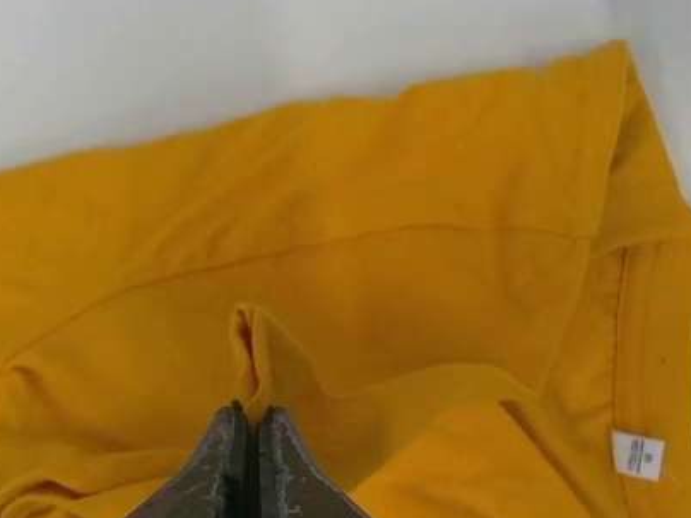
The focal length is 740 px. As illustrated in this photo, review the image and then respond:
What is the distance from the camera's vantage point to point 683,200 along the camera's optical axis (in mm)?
263

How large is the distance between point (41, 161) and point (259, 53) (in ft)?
0.32

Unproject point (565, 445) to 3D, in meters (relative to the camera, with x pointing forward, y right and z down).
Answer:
(0.261, 0.076, 0.065)

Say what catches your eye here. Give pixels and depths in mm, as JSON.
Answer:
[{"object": "white size label", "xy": [635, 453], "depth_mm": 260}, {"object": "orange-yellow t-shirt", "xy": [320, 228], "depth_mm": 277}]

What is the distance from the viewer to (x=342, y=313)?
0.897ft

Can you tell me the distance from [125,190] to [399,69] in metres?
0.11

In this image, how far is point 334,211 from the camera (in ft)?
0.91

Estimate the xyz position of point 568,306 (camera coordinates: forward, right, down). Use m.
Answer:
(0.263, 0.076, 0.017)

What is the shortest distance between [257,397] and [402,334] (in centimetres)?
13.1

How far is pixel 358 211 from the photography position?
0.28 m

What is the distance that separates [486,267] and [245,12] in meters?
0.13

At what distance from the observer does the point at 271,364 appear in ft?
0.49

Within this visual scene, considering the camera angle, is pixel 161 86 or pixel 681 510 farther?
pixel 161 86

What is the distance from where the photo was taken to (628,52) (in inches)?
10.62

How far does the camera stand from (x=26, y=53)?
11.52 inches

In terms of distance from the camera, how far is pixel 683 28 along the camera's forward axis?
27.2 centimetres
